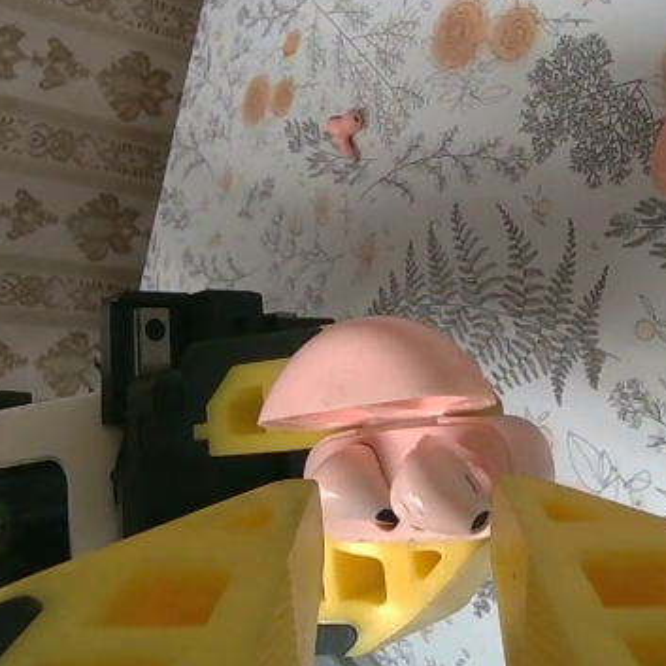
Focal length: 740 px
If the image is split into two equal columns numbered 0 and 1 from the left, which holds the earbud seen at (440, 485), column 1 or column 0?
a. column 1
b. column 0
a
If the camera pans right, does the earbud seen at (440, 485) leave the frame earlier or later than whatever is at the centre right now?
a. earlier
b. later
b
